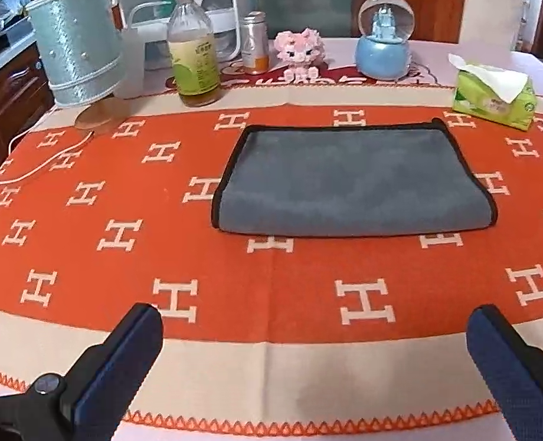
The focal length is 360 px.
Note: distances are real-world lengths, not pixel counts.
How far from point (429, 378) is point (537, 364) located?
21.1 cm

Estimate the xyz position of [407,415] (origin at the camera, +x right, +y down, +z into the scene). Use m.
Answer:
(0.099, 0.151, 0.235)

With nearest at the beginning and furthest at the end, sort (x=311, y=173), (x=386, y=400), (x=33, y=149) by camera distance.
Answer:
(x=386, y=400), (x=311, y=173), (x=33, y=149)

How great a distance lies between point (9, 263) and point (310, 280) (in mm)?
376

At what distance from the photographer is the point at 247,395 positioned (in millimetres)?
263

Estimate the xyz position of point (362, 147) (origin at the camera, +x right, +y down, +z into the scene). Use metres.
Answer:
(0.113, -0.091, 0.441)

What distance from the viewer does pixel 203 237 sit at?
378 mm

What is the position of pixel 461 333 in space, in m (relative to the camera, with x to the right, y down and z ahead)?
(0.161, 0.101, 0.273)

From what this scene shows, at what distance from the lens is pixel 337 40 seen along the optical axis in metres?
0.745

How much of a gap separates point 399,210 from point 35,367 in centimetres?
40.6

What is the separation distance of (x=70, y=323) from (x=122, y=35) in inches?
19.73

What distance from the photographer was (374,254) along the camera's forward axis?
0.342 meters

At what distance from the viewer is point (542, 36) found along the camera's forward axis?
229.5cm

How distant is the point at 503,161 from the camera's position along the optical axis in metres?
0.417

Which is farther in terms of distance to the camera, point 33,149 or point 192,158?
point 33,149

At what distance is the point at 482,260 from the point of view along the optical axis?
320 millimetres

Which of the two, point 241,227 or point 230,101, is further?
point 230,101

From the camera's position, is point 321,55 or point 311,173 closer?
point 311,173

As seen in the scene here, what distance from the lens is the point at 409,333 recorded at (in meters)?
0.282

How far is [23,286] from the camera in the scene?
13.82 inches

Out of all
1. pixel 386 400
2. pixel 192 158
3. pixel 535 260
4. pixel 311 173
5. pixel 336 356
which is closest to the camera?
pixel 386 400

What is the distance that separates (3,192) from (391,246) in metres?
0.579

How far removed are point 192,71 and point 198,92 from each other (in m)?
0.039
